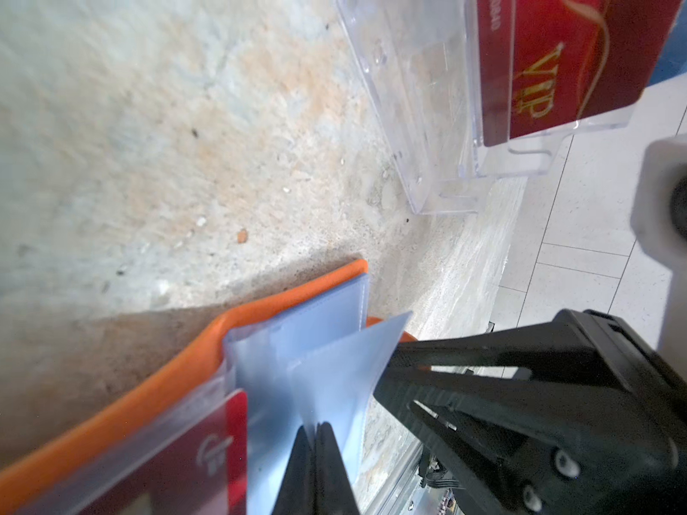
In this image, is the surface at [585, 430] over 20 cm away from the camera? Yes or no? No.
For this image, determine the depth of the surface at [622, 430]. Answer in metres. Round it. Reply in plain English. The estimated depth of the surface at [622, 430] from the camera is 0.09 m.
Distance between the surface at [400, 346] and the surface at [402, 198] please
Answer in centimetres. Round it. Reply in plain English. The real-world distance between the surface at [400, 346] and the surface at [402, 198] is approximately 7 cm.
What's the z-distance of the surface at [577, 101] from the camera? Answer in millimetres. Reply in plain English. From the viewpoint of this photo, the surface at [577, 101] is 132 mm away.
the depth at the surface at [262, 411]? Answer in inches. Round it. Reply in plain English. The surface at [262, 411] is at a depth of 3 in.
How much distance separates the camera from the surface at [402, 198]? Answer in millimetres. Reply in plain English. The surface at [402, 198] is at a depth of 151 mm.
